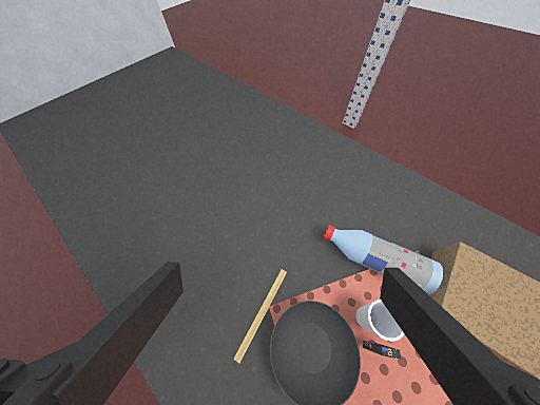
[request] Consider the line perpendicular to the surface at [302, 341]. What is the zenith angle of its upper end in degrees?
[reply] 0
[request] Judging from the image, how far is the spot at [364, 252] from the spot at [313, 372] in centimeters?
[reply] 21.2
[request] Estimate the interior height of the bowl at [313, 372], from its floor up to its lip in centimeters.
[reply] 3.7
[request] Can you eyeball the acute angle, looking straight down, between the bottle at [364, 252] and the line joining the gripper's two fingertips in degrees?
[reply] 26
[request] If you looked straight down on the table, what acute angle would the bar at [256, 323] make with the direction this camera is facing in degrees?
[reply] 33
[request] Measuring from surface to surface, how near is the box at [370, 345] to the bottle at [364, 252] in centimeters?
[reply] 10.6
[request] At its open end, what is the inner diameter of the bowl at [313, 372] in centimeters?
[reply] 13.3
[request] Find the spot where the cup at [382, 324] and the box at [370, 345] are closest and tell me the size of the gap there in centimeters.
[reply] 0.9
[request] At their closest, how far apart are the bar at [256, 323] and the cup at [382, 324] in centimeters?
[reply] 14.0
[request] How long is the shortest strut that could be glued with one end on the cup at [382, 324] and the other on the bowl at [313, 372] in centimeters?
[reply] 2.1
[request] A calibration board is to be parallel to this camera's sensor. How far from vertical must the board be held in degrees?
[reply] 60
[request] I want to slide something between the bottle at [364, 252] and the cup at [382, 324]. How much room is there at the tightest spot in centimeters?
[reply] 5.6
